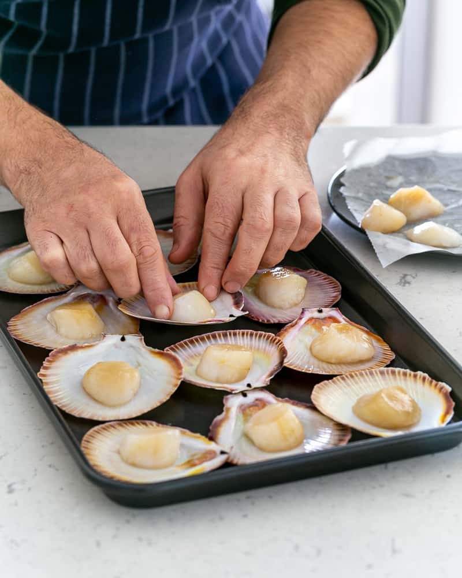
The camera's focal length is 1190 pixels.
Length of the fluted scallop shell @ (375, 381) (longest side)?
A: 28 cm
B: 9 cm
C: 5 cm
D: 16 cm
B: 9 cm
